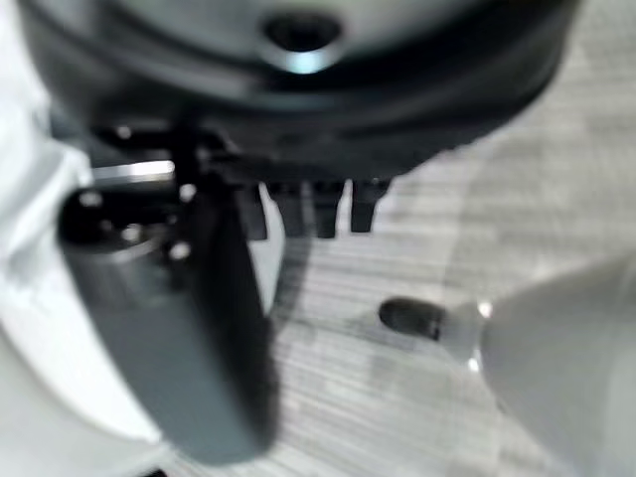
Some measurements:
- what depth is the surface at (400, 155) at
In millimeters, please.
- Roughly 67 millimeters.
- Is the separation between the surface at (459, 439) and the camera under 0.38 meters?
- No
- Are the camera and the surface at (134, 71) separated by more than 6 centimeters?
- No
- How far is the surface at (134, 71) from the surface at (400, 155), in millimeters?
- I'd say 51 millimeters.
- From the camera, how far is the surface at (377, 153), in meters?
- It's roughly 0.065 meters from the lens.
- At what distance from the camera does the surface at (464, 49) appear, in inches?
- 1.8 inches, roughly.
